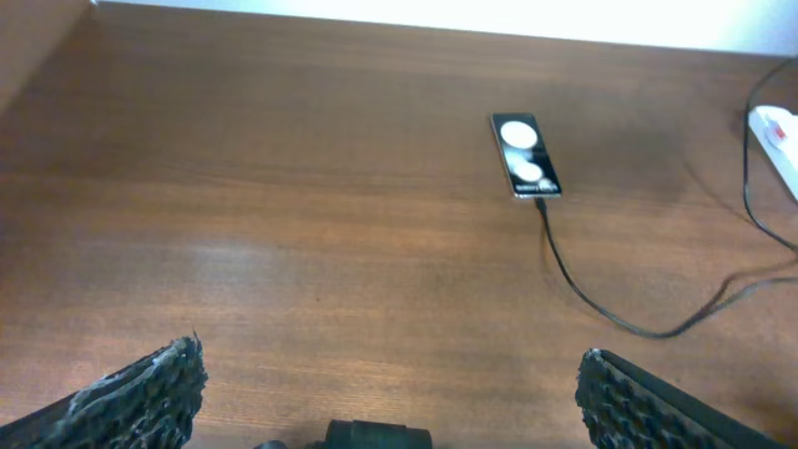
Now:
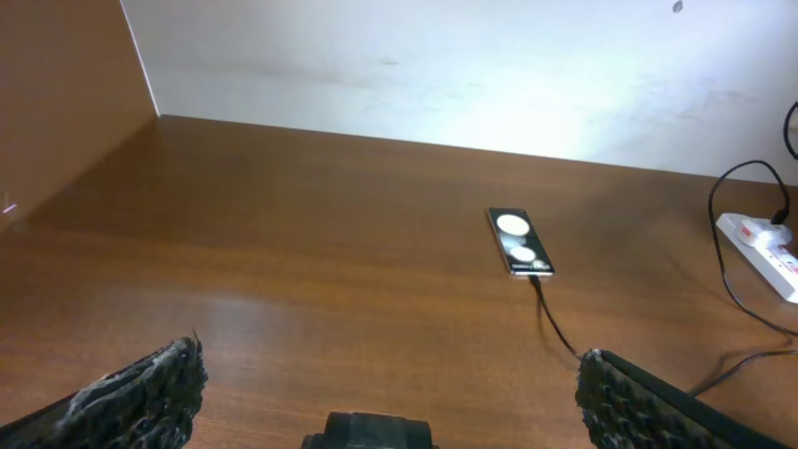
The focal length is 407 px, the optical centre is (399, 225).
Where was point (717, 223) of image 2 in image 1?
[750, 119]
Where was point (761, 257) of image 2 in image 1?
[787, 161]
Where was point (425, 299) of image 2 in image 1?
[422, 233]
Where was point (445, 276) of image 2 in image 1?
[443, 203]
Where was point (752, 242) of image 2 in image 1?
[782, 144]
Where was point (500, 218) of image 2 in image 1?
[505, 127]
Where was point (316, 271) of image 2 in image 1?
[302, 206]
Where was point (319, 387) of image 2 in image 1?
[316, 340]
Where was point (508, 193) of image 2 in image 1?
[513, 92]
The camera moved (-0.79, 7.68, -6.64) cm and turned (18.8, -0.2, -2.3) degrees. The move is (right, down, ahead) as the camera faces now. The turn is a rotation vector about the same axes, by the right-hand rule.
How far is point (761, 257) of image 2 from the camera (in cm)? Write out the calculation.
In image 1: (787, 161)
Lens distortion: small
With the camera's turn undone = (787, 161) rotated by (-18.8, 0.2, 2.3) degrees = (793, 312)
Parallax in y = 312 - 257 = 55 px
Pixels from centre = 312 - 225 = 87 px
Depth = (focal length · move down - pixels from centre · move ahead) / parallax = (407 · 7.68 - 87 · (-6.64)) / 55 = (3125.76 - (-577.68)) / 55 = 3703.44 / 55 = 67.3 cm
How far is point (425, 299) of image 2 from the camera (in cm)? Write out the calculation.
In image 1: (422, 233)
Lens distortion: small
With the camera's turn undone = (422, 233) rotated by (-18.8, 0.2, 2.3) degrees = (422, 374)
Parallax in y = 374 - 299 = 75 px
Pixels from centre = 374 - 225 = 149 px
Depth = (focal length · move down - pixels from centre · move ahead) / parallax = (407 · 7.68 - 149 · (-6.64)) / 75 = (3125.76 - (-989.36)) / 75 = 4115.12 / 75 = 54.9 cm
